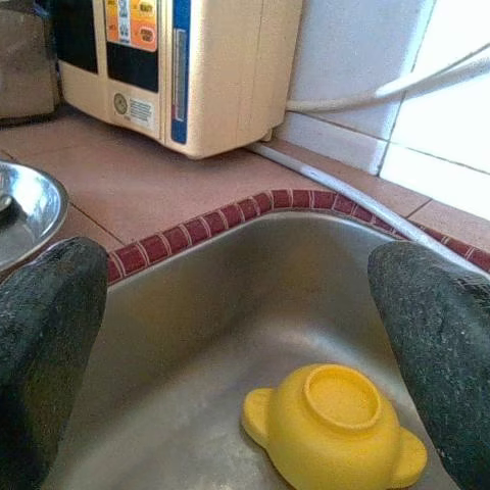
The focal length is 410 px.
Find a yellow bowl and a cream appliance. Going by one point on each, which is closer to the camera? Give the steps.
Yellow bowl: pixel (330, 433), depth ≈ 28.7 cm
Cream appliance: pixel (192, 74), depth ≈ 31.7 cm
Depths: 28.7 < 31.7
Answer: yellow bowl
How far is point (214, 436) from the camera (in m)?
0.328
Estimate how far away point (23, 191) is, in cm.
28.0
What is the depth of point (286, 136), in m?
0.464
